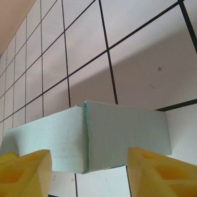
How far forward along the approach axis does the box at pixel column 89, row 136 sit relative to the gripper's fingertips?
About 1.3cm, forward only.
